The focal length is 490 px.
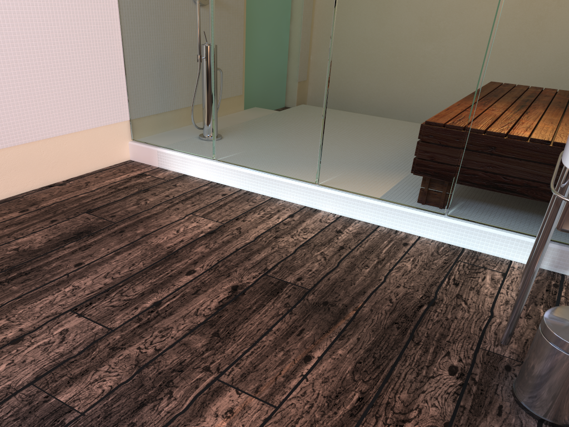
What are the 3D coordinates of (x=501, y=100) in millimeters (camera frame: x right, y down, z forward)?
(890, -542, 2020)

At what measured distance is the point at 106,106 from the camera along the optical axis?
296 centimetres

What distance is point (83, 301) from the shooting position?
1.78m

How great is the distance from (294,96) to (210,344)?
1.41 metres

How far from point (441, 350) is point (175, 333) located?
2.92 ft

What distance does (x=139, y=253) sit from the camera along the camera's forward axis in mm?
2123

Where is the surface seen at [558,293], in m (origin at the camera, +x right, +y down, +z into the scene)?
(1.12, 0.24, 2.01)

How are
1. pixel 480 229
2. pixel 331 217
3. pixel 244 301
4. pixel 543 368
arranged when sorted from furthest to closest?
pixel 331 217
pixel 480 229
pixel 244 301
pixel 543 368

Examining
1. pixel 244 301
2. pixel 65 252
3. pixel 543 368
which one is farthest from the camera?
pixel 65 252

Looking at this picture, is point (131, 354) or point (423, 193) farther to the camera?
point (423, 193)

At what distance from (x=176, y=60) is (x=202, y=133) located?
423 millimetres

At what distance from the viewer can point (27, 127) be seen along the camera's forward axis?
2560 mm

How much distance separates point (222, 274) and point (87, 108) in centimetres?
151

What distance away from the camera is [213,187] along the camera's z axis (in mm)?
2874

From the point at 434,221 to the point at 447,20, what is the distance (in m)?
0.88

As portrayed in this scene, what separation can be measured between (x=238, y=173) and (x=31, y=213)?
1.09 meters

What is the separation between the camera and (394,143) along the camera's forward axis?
2.32 meters

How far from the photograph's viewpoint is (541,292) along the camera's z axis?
201 cm

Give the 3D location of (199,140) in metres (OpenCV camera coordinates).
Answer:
(-0.50, -0.55, 2.92)

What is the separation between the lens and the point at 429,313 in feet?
6.02

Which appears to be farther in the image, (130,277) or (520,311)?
(130,277)

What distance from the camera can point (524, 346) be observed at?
1.69 metres
